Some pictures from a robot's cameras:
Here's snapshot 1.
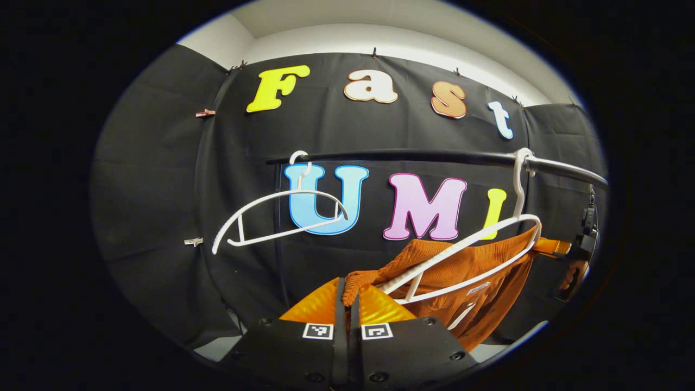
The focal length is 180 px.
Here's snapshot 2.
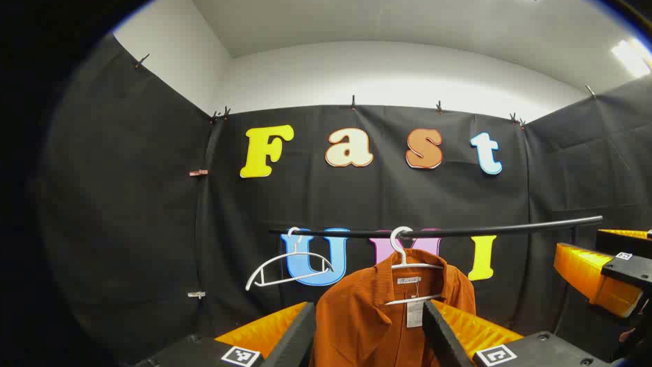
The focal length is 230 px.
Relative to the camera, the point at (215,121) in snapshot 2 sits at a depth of one hundred thirty-six centimetres.
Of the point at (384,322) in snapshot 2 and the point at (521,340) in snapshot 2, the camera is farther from the point at (384,322) in snapshot 2.
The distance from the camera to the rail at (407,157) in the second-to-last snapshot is twenty-two centimetres.
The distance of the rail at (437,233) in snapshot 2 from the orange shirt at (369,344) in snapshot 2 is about thirty-three centimetres.
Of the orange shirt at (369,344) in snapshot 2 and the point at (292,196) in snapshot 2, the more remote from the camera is the point at (292,196) in snapshot 2.
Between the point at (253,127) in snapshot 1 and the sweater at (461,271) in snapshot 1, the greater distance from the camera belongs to the point at (253,127) in snapshot 1.
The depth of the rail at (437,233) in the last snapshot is forty centimetres.
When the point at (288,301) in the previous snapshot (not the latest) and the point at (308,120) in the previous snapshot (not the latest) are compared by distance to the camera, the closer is the point at (288,301) in the previous snapshot (not the latest).
